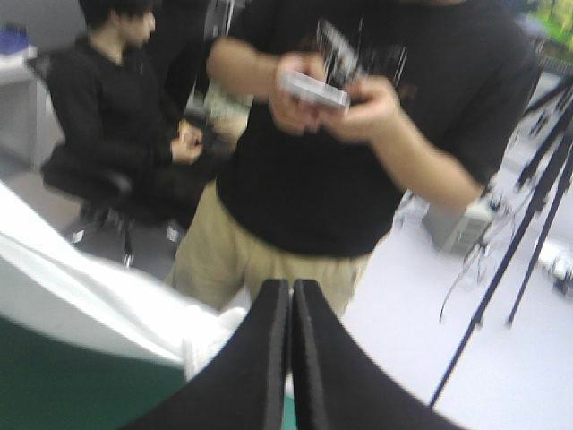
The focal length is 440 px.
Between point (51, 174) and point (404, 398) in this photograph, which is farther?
point (51, 174)

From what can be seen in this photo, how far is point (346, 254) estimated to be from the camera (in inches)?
30.99

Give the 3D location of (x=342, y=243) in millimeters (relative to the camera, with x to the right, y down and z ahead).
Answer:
(99, 85, 768)

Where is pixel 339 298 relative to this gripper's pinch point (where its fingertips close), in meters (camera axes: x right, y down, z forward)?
(0.102, 0.168, 0.725)

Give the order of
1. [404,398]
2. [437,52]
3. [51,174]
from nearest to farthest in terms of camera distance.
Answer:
[404,398] → [437,52] → [51,174]

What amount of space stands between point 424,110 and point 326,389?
594 millimetres

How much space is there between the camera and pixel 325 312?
9.9cm

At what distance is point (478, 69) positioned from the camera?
1.948 feet

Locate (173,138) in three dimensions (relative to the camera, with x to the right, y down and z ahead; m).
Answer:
(-0.376, -0.187, 1.483)

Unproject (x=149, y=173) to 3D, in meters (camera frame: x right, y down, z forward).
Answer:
(-0.414, -0.064, 1.355)

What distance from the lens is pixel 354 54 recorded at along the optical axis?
24.23 inches

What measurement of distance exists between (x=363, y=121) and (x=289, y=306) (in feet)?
1.370

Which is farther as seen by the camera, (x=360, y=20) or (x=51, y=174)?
(x=51, y=174)

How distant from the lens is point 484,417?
5.079 feet

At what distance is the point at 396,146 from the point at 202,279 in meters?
0.540

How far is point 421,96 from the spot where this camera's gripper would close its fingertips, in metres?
0.545

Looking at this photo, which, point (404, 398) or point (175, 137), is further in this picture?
point (175, 137)

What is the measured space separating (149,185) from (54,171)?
0.268 metres

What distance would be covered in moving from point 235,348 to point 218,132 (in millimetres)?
1651

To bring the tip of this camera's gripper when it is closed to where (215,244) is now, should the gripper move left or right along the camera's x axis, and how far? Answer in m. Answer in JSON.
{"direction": "left", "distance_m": 0.142}

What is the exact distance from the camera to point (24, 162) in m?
2.011

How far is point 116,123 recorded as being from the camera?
1392 mm

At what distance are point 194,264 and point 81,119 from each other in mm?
617

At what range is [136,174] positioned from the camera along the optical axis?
1.337 m

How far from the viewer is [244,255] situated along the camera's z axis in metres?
0.853

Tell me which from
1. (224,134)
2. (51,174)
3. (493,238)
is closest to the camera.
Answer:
(51,174)

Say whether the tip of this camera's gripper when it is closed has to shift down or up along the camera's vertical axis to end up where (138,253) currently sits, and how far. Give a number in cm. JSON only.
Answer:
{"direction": "down", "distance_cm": 20.1}
